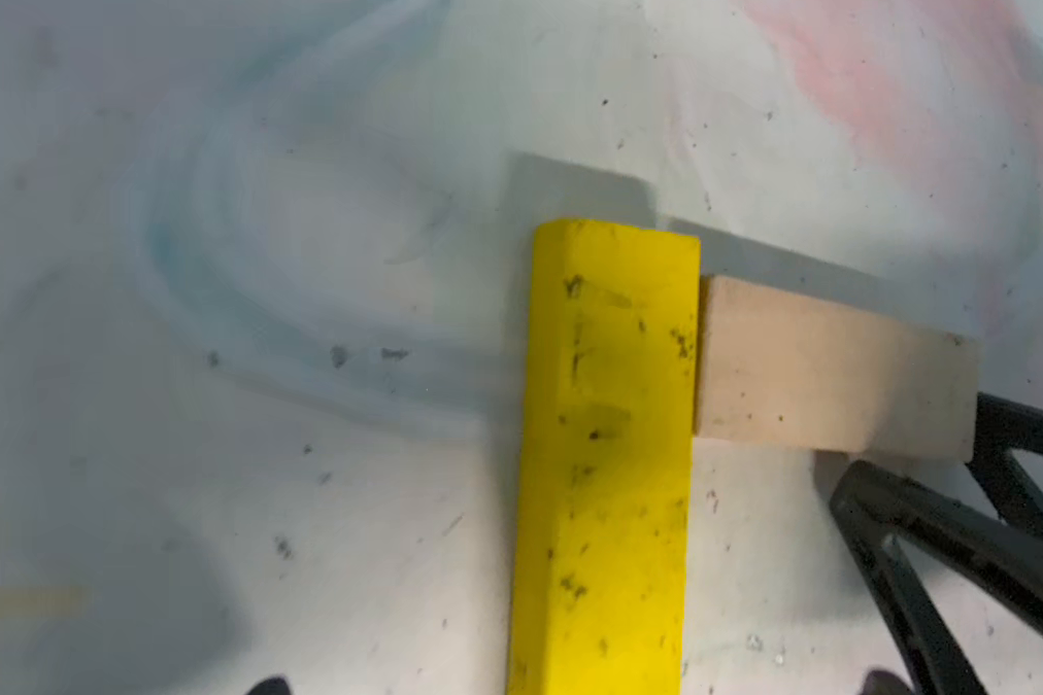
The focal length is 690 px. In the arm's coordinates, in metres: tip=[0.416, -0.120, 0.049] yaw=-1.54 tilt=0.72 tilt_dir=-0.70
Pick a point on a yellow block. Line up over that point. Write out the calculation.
Yellow block: pixel (614, 292)
Going straight down, the gripper lands at: (486, 605)
Gap right in the image: about 0.021 m
Gap up in the image: about 0.051 m
Image right, in the arm's axes = (cos(yaw), sin(yaw)) = (cos(-1.54), sin(-1.54)) = (0.031, -1.000)
Image up, in the arm's axes = (-sin(yaw), cos(yaw)) = (1.000, 0.031)
Move = gap right * image right + gap up * image up = 0.021 * (0.031, -1.000) + 0.051 * (1.000, 0.031) = (0.052, -0.019) m
Goal = tip + move = (0.416, -0.120) + (0.052, -0.019) = (0.468, -0.139) m
Distance to move = sqrt(0.052^2 + (-0.019)^2) = 0.055 m
Already lined up (within 0.02 m)? 0.055 >= 0.02, so no
